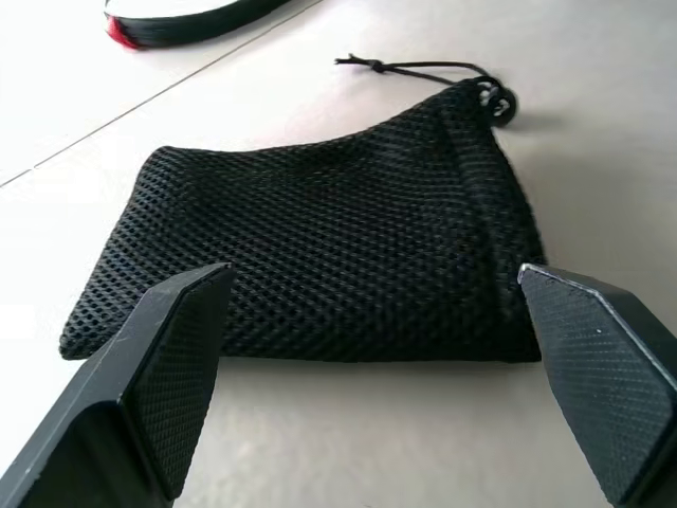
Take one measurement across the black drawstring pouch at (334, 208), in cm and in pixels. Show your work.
Actual size ≈ 15.4 cm
Endpoints: (126, 206), (530, 211)
Size in the image = √((530 − 126)² + (211 − 206)²) = 404 px
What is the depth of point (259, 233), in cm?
15.4
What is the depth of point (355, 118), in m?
0.20
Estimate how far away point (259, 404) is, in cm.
12.1
